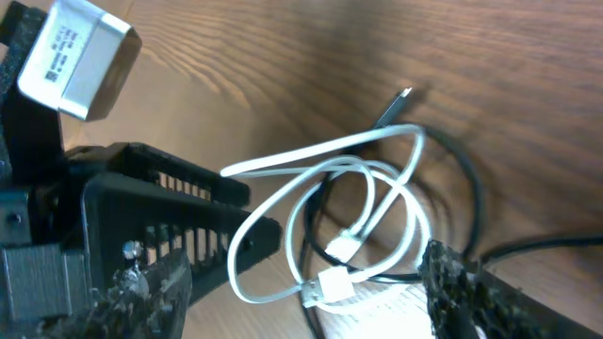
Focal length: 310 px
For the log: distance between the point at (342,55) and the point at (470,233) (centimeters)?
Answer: approximately 15.1 centimeters
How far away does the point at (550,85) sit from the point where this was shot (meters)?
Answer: approximately 0.143 meters
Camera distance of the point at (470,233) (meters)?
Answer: approximately 0.149 meters
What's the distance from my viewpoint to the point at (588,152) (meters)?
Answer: approximately 0.129 meters
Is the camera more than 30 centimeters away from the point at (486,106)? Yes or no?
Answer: no
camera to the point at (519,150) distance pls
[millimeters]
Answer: approximately 145 millimeters
